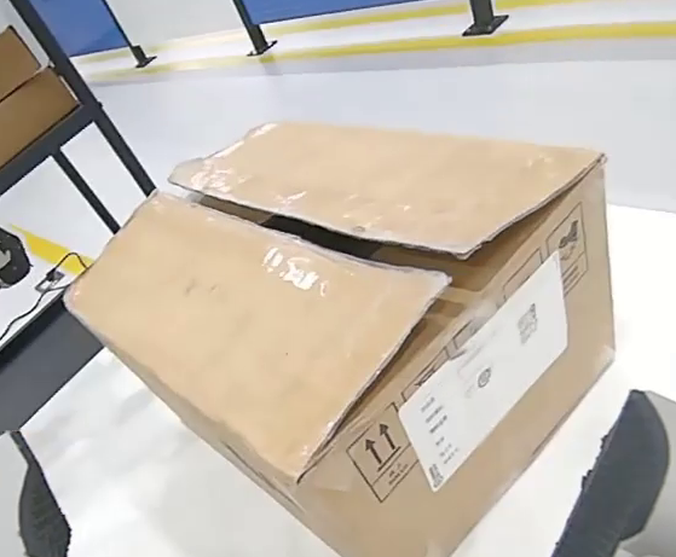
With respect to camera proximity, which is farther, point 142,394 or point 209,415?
point 142,394

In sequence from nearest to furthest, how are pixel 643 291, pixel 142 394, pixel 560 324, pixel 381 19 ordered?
pixel 560 324
pixel 643 291
pixel 142 394
pixel 381 19

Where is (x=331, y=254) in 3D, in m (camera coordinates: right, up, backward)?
(-0.005, 0.009, -0.322)

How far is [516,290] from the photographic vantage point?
30.9 cm

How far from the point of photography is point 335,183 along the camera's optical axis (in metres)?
0.39

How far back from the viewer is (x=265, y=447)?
10.20 inches

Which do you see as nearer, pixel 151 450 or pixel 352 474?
pixel 352 474

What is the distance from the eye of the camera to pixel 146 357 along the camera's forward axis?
34.0 centimetres

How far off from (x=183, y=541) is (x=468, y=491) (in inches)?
9.38

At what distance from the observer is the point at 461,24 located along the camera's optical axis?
2546 millimetres

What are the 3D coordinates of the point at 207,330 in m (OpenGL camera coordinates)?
(-0.076, -0.034, -0.332)

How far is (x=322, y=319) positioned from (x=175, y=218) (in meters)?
0.18

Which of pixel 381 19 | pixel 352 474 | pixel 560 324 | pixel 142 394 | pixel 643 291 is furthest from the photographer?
pixel 381 19

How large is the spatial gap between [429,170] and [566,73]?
1.85 meters

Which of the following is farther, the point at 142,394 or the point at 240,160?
the point at 142,394

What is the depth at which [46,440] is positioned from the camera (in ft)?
1.96

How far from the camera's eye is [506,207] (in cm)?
30.5

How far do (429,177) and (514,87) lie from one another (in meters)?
1.85

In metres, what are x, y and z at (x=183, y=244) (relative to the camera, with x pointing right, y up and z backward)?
(-0.106, 0.018, -0.401)

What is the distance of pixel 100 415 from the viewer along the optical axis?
59.6 centimetres

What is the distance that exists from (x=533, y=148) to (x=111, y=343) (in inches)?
11.38

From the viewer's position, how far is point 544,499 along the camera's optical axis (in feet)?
1.16

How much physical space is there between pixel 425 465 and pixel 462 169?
175 millimetres
